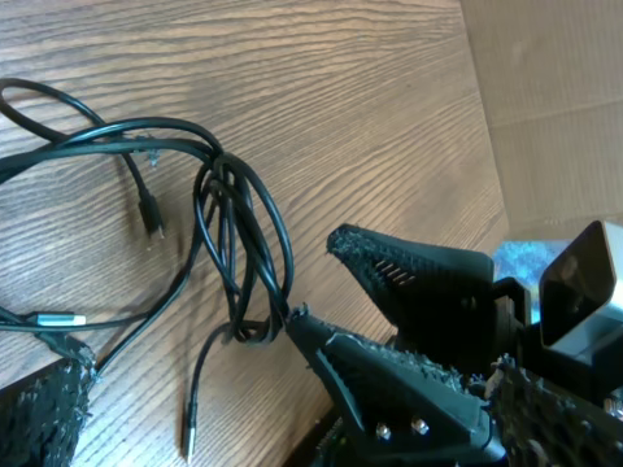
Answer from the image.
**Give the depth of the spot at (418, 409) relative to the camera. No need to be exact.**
approximately 17 cm

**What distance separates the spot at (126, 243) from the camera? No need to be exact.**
approximately 28 cm

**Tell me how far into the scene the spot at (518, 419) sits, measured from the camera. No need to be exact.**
approximately 9 cm

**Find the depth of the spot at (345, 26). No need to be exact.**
approximately 45 cm

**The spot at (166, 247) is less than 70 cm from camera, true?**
yes

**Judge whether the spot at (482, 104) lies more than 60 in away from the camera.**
no

